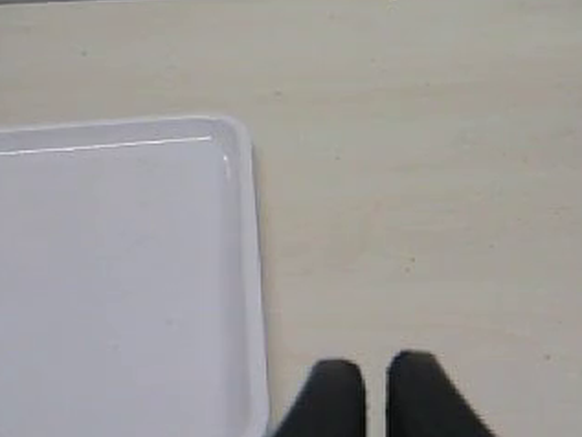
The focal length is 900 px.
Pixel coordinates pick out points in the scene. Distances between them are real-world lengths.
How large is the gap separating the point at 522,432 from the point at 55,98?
375mm

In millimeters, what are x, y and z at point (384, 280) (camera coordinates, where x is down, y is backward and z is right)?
(29, -420, 44)

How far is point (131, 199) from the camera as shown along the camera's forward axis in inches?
19.05

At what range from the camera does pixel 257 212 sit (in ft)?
1.543

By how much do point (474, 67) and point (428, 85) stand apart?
1.60 inches

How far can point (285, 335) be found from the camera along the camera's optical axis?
0.392m

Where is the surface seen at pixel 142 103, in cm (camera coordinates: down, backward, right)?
(-7.2, -57.6, -9.3)

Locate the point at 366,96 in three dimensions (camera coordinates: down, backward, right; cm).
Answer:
(-7.8, -57.1, 4.8)

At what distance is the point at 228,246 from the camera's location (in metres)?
0.445

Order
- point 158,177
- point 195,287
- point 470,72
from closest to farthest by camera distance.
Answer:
point 195,287 → point 158,177 → point 470,72

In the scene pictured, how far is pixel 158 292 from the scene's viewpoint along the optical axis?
41.9 cm

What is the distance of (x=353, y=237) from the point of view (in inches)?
17.62

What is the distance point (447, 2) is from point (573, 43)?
0.370ft

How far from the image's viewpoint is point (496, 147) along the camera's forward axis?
0.514 m

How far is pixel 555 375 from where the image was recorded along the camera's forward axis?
0.364m

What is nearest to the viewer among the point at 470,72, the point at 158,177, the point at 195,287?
the point at 195,287

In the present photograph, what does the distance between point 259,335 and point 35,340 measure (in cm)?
9.7

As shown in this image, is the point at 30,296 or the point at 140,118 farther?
the point at 140,118

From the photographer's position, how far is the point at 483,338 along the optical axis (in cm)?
38.4

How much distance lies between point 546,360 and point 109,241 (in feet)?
0.714

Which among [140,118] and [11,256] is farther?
[140,118]

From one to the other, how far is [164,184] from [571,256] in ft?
0.711
